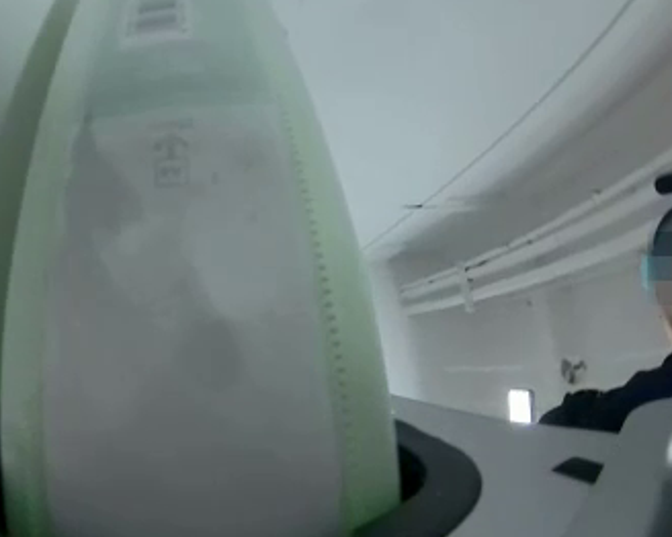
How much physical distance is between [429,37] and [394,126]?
0.39 metres

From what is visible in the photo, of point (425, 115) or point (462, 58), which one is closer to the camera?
point (462, 58)

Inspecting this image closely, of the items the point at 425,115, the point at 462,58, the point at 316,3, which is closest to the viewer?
the point at 316,3

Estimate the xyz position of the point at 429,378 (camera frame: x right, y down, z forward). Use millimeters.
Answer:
(906, 1019, 3041)

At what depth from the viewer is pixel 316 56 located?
74.2 cm

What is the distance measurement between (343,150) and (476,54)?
0.59 meters

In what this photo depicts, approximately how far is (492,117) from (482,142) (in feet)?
0.61

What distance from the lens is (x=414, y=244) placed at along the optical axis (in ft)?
9.65

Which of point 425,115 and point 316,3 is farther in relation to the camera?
point 425,115

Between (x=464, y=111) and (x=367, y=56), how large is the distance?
532 mm

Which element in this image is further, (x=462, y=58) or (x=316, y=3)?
(x=462, y=58)

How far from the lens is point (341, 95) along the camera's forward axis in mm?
921

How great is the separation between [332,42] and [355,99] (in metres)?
0.25

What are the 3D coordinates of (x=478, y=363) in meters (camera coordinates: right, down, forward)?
(1.315, 0.852, 2.915)

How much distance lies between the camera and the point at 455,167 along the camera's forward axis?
5.241 ft

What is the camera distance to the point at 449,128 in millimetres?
1246

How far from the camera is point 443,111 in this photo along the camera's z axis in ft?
3.69

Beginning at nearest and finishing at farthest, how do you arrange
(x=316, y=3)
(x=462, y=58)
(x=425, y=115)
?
(x=316, y=3) < (x=462, y=58) < (x=425, y=115)

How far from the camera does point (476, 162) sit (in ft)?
5.26

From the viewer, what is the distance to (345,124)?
1.07m

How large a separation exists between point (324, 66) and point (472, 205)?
5.684 ft

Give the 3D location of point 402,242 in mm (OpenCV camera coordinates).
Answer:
(572, -213, 2790)

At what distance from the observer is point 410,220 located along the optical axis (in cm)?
225.4
